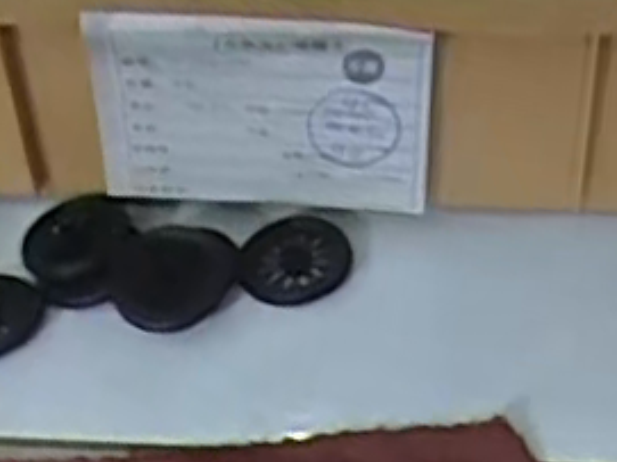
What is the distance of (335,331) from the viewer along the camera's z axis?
44.9cm

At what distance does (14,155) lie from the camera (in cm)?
45.0

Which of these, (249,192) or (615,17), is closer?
(615,17)

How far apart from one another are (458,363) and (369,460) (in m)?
0.099

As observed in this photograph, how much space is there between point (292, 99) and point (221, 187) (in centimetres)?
4.4

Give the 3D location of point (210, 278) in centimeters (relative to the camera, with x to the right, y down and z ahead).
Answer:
(-3.2, 1.6, 43.2)

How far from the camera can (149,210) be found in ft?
1.521

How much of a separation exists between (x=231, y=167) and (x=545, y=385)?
0.454 ft

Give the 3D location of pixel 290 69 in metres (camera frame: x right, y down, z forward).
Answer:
(-0.006, -0.051, 0.422)

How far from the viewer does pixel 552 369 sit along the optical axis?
47.0 centimetres

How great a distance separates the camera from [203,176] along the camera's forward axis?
0.448 m

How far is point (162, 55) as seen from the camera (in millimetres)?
418

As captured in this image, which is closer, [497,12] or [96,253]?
[497,12]

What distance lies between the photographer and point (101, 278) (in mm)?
431

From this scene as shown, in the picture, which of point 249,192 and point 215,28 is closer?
point 215,28

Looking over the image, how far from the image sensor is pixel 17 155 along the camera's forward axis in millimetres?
450

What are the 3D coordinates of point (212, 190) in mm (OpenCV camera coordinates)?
(-33, -14, 452)

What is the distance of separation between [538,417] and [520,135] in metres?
0.106

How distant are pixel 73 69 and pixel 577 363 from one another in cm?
20.1

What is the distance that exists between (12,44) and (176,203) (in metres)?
0.078

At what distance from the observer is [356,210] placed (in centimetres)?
45.4
